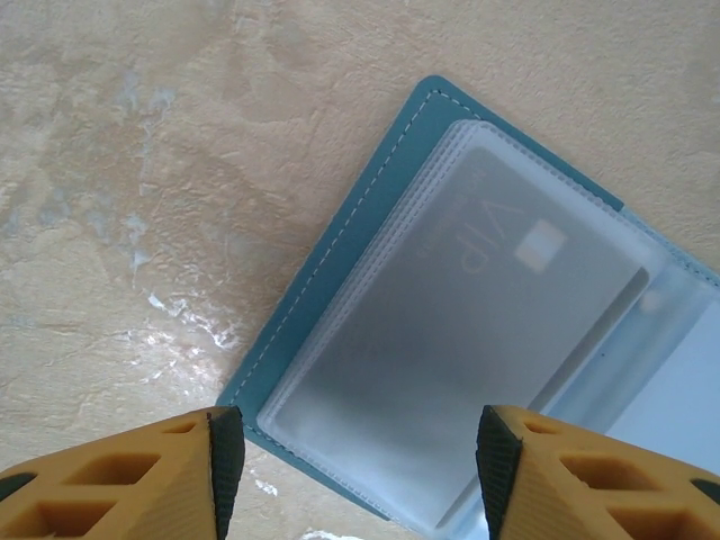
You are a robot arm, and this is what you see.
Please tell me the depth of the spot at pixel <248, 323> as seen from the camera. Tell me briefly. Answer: I'd estimate 4.7 in.
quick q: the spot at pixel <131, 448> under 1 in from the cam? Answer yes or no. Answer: No
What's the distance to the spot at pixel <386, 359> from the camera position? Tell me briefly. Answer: Around 4.5 in.
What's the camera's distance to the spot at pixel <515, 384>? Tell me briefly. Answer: Looks like 4.4 in.
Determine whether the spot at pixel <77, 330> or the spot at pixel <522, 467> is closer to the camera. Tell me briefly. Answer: the spot at pixel <522, 467>
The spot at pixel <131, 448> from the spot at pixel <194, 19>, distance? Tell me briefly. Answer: Around 3.8 in, point to point.
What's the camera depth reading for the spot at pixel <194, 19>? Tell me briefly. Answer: It's 4.2 in away.
